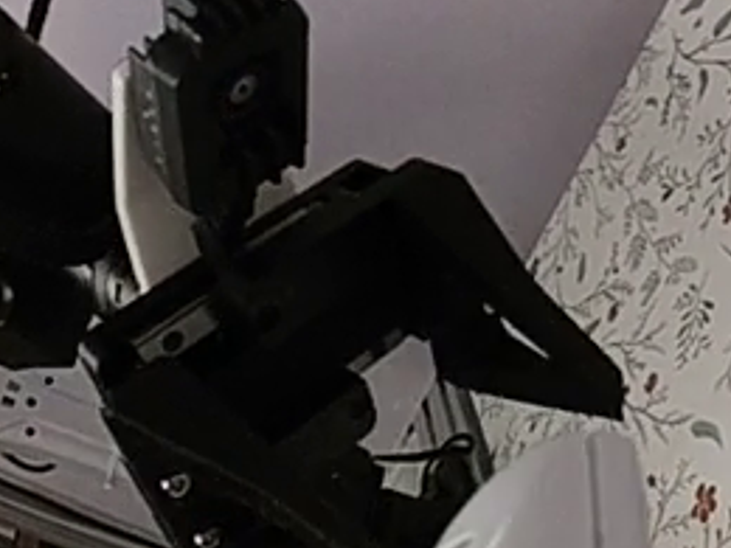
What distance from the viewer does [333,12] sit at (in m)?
0.716

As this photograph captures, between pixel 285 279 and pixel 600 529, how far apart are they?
0.587ft

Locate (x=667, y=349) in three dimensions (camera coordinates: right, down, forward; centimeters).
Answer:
(16.2, 4.2, 50.0)

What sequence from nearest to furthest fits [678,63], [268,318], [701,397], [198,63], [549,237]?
1. [198,63]
2. [268,318]
3. [701,397]
4. [678,63]
5. [549,237]

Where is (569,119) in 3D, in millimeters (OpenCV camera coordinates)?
(164, -125, 757)

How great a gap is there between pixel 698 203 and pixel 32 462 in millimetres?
643

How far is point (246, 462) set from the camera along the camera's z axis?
8.48 inches

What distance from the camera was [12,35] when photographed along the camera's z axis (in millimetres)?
264

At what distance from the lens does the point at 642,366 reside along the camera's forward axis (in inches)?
20.55

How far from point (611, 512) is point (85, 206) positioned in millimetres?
244

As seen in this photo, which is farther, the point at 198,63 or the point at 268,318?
the point at 268,318

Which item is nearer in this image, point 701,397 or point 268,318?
point 268,318

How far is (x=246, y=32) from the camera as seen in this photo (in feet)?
0.617

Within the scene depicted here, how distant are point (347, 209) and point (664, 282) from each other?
0.335 meters

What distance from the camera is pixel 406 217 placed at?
24.7 centimetres

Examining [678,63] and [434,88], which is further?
[434,88]

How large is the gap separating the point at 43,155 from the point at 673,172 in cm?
41.2

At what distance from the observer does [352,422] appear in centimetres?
26.3

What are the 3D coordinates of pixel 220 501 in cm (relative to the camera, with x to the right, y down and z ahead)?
(-3.5, 5.3, 22.1)

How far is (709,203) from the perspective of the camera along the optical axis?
515mm

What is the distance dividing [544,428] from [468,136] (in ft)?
0.857

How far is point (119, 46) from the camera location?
2.342ft

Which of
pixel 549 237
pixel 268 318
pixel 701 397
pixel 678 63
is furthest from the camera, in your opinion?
pixel 549 237
